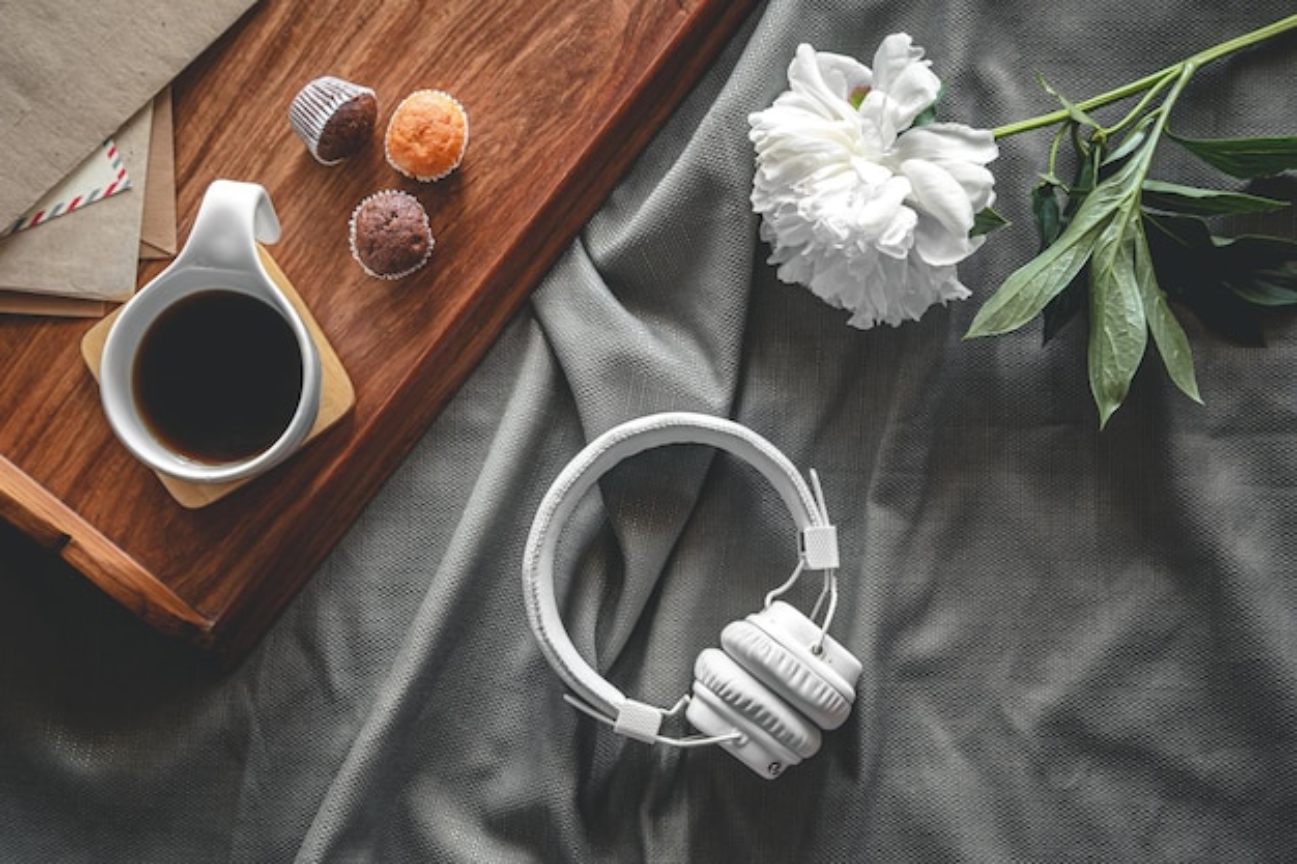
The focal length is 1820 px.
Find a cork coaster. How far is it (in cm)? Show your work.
Location: (328, 396)
Endpoints: (96, 380), (340, 365)
Size in the image = sqrt((340 - 96)^2 + (380 - 365)^2) = 244 px
Real size: about 11.8 cm
Depth = focal length * real size / size in the image = 1820 * 11.8 / 244 = 88.0 cm
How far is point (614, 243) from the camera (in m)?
0.908
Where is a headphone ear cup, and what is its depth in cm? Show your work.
Location: (796, 661)
Endpoints: (734, 622), (850, 705)
Size in the image = sqrt((850 - 734)^2 + (705 - 622)^2) = 143 px
Real size: about 6.6 cm
Depth = focal length * real size / size in the image = 1820 * 6.6 / 143 = 84.0 cm
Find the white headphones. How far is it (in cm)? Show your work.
Location: (755, 649)
Endpoints: (585, 450), (813, 753)
Size in the image = sqrt((813 - 585)^2 + (753 - 450)^2) = 379 px
Real size: about 17.7 cm
Depth = focal length * real size / size in the image = 1820 * 17.7 / 379 = 85.0 cm
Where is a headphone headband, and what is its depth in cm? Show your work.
Location: (589, 475)
Endpoints: (543, 649), (763, 438)
Size in the image = sqrt((763 - 543)^2 + (649 - 438)^2) = 305 px
Real size: about 14.5 cm
Depth = focal length * real size / size in the image = 1820 * 14.5 / 305 = 86.5 cm
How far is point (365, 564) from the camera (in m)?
0.916
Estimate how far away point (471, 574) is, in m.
0.901
